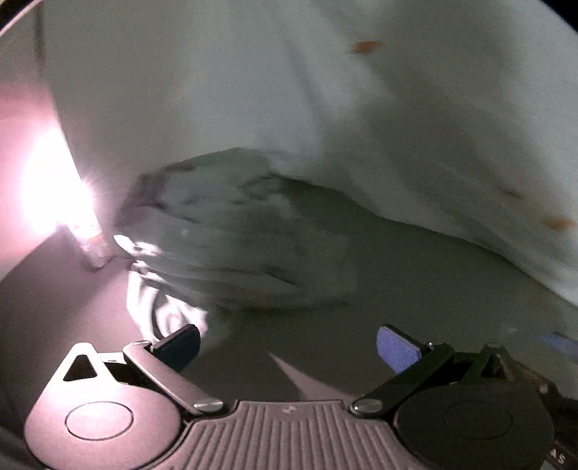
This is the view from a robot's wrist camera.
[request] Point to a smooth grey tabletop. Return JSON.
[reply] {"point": [379, 289]}
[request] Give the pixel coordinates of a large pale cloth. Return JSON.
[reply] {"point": [361, 126]}
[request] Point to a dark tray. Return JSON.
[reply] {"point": null}
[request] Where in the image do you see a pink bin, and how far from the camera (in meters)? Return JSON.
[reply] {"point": null, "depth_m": null}
